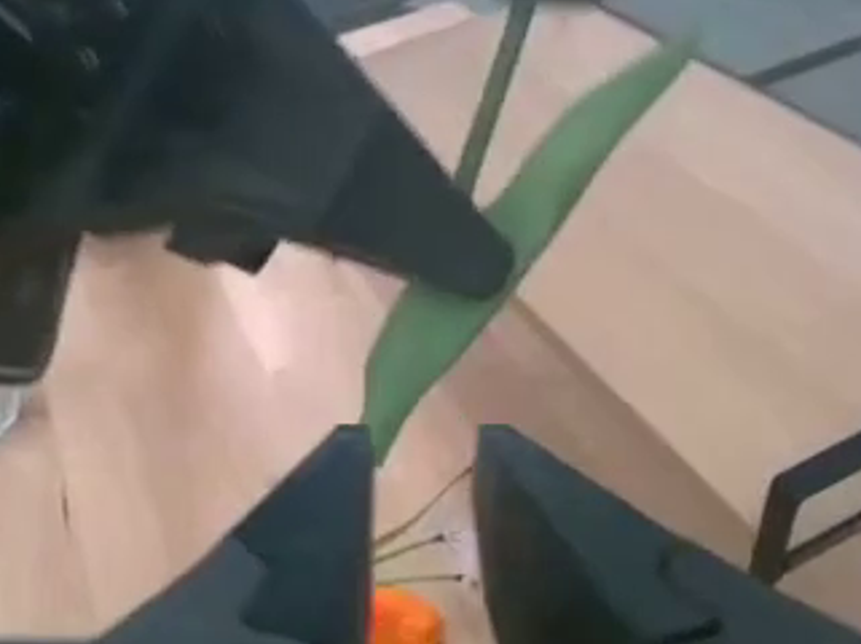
How far should I advance the hand so its fingertips are level with the green stem at x=468, y=156 (inches)? Digits only.
Answer:
3.6
Estimate the left/right move needed to align the gripper with the green stem at x=468, y=156. I need it in inches. Digits only. Count right as positive.
Answer:
0.7
up or down, end-effector frame, gripper line to the green stem at x=468, y=156, how far
I need it in inches. Digits only. Use signs: + is up.
Answer:
0.9
